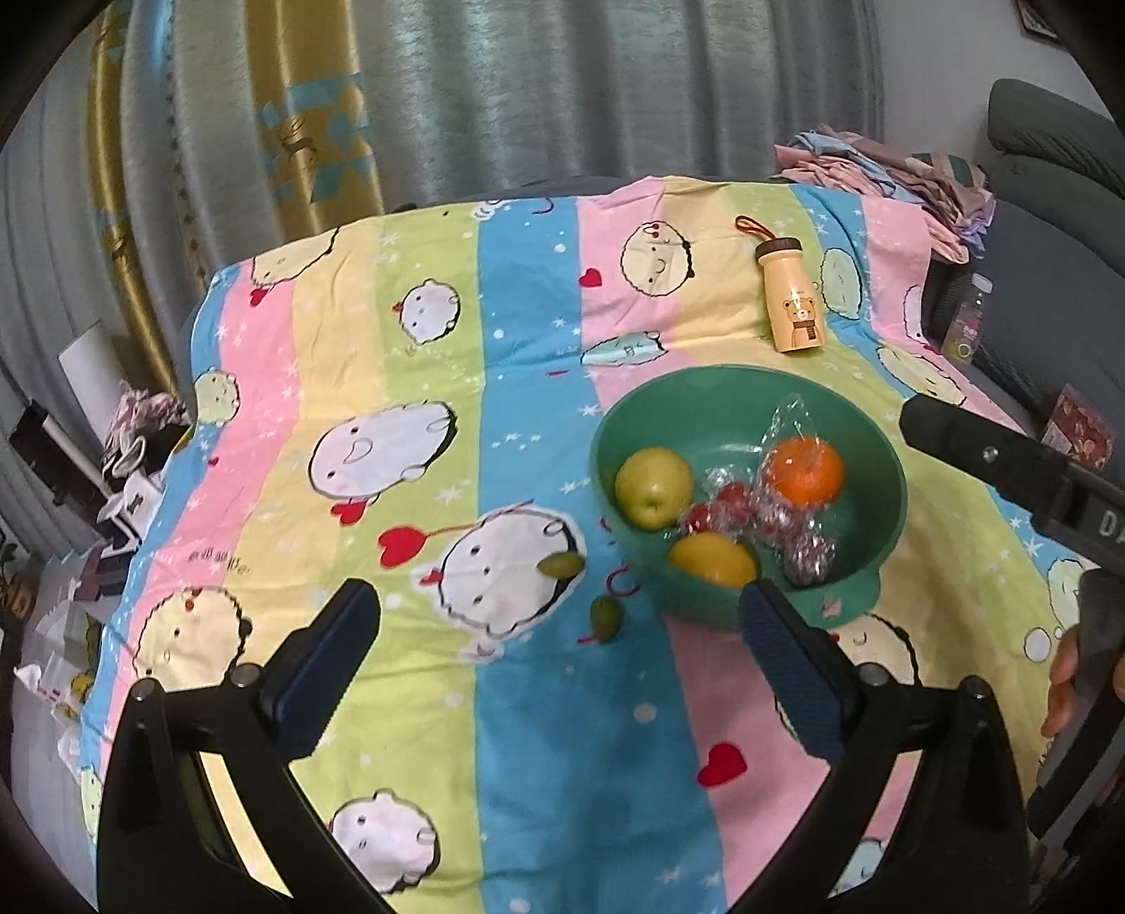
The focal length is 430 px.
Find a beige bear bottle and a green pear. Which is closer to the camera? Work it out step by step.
Beige bear bottle: at (792, 296), depth ≈ 43.1 cm
Green pear: at (654, 487), depth ≈ 27.5 cm
Compare the depths: 27.5 < 43.1
Closer to the camera: green pear
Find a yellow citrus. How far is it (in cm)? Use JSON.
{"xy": [714, 560], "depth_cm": 22.6}
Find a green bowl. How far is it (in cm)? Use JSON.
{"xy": [704, 384], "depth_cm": 32.4}
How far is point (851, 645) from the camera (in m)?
0.205
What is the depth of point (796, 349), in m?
0.442
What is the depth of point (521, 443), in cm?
39.5
